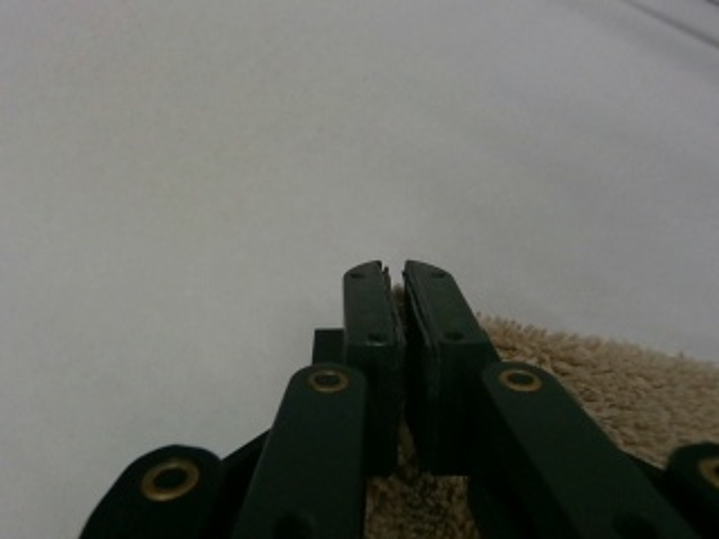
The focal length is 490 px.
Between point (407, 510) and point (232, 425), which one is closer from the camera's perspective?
point (407, 510)

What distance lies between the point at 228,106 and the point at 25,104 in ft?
0.256

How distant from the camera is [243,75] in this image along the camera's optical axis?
0.595 feet

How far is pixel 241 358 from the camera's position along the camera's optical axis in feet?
0.443

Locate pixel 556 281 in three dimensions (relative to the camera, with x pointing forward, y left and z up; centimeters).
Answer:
(14.2, -5.7, -0.4)

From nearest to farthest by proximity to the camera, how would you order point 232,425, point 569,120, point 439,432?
point 439,432 < point 232,425 < point 569,120

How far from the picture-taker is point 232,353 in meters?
0.136

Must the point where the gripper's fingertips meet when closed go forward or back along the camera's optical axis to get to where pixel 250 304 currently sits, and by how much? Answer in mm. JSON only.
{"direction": "forward", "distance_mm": 29}

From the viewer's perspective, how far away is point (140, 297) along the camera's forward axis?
144 millimetres

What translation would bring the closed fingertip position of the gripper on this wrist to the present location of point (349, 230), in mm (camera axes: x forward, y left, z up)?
(39, 10, 19)

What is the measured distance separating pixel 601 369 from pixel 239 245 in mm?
104

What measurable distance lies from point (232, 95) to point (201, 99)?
1.2cm

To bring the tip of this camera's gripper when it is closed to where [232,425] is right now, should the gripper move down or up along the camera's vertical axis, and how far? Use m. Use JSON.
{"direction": "down", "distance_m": 0.035}

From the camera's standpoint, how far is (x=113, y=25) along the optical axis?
19.6cm

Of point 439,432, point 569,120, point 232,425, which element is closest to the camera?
point 439,432

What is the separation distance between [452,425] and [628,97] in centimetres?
14.9

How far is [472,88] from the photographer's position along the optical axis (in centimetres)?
17.5

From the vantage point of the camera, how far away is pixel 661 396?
0.098 meters

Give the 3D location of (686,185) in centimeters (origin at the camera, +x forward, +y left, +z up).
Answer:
(15.5, -10.3, 2.7)

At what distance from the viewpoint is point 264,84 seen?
0.588 feet

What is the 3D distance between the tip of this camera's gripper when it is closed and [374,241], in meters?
0.040

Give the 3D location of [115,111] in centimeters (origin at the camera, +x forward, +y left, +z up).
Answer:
(17.6, 8.9, 5.8)

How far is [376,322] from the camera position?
8.4 centimetres

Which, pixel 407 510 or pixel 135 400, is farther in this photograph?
pixel 135 400

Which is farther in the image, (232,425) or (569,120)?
(569,120)

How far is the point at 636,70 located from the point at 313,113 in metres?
0.117

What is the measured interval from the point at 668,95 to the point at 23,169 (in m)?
0.225
